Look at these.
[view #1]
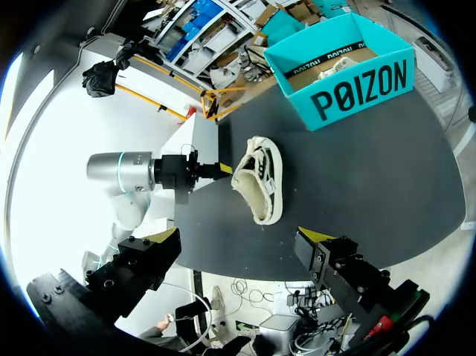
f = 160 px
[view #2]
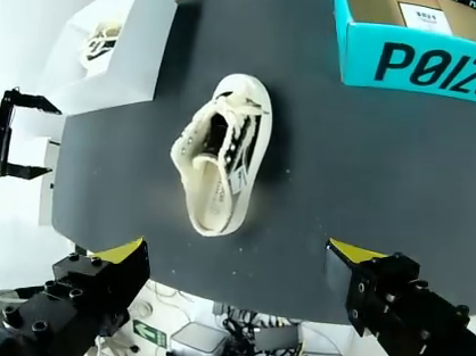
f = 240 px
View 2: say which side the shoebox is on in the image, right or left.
left
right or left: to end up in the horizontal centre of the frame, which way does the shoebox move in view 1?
left
